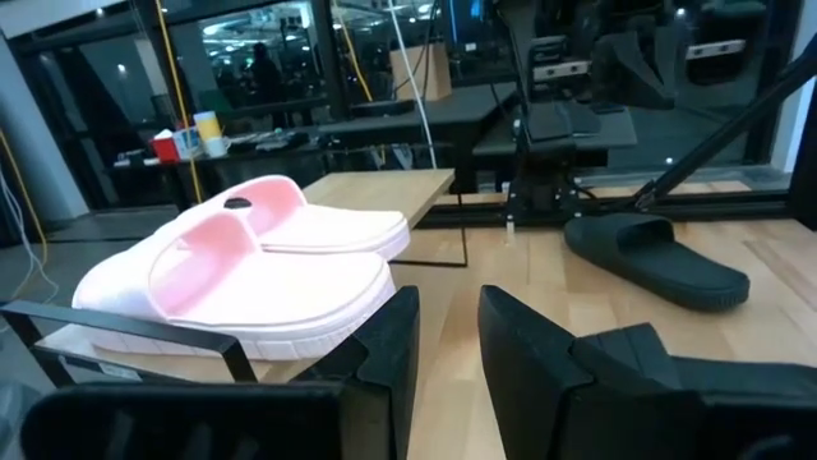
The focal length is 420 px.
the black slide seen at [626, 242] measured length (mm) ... 225
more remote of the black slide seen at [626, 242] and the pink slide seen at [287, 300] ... black slide
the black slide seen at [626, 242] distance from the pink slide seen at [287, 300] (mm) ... 457
